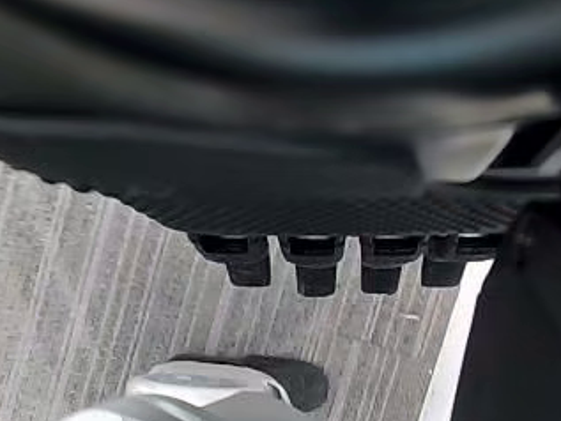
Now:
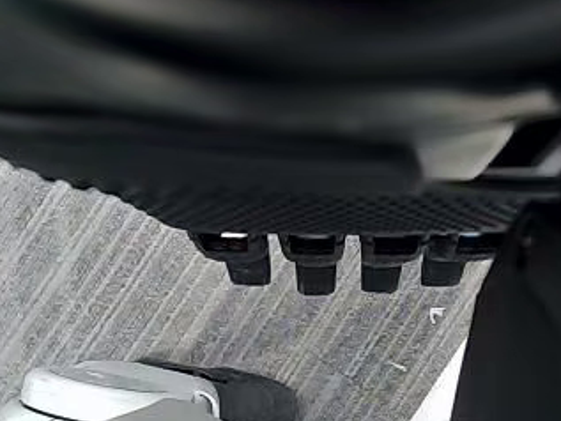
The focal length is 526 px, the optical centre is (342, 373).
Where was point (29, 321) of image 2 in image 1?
[63, 379]
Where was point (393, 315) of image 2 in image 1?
hidden
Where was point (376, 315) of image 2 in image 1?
hidden
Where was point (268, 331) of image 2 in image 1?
[279, 322]
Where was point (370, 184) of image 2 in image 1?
on the gripper
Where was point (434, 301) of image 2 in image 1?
hidden
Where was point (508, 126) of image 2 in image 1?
on the gripper
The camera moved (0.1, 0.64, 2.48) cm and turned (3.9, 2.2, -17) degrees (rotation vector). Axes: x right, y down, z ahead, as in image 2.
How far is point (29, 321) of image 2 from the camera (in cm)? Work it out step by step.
In image 1: (63, 379)
Lens distortion: small
Without the rotation = (63, 379) rotated by (-3.9, -2.2, 17) degrees = (43, 328)
Disparity in x = 43 - 29 = 14 px
Pixels from centre = 43 - 342 = -299 px
Depth = (focal length * move right - pixels from centre * move ahead) / disparity = (526 * 0.1 - (-299) * 2.48) / 14 = (52.6 - (-741.52)) / 14 = 794.12 / 14 = 56.7 cm
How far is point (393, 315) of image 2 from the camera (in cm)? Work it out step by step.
In image 1: hidden, so can't triangulate
Estimated depth ~ 61.8 cm
